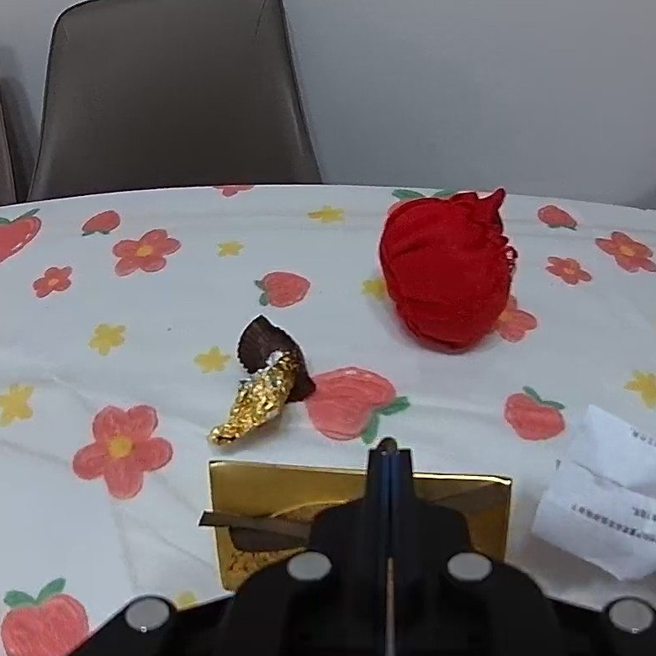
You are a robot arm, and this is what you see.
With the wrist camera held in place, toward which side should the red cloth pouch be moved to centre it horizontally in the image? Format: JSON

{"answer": "left"}

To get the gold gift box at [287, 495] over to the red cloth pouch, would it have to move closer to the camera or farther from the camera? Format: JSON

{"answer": "farther"}

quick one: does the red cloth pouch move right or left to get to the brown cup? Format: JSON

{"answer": "left"}

